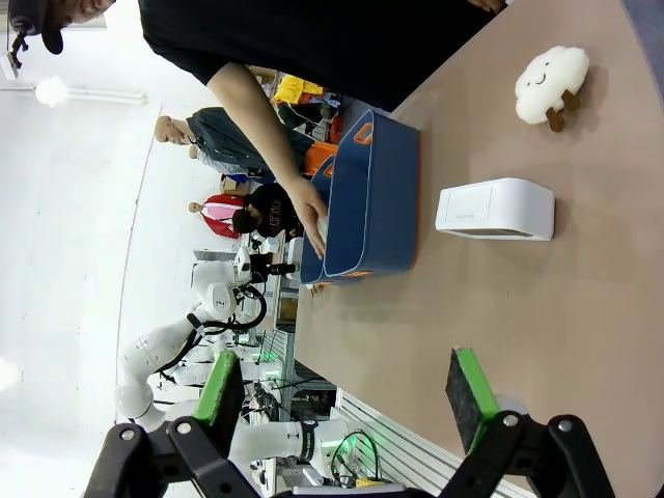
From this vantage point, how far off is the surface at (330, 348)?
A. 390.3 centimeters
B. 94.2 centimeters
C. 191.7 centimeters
B. 94.2 centimeters
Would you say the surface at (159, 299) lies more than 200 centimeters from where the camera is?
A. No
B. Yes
B. Yes
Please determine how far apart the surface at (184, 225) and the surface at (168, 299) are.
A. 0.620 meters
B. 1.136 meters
B. 1.136 meters
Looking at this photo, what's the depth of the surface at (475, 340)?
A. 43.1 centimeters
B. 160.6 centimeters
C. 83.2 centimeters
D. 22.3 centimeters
A. 43.1 centimeters
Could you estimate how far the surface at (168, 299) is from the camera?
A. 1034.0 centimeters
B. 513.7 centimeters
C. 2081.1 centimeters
B. 513.7 centimeters
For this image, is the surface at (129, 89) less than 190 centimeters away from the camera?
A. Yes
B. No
B. No
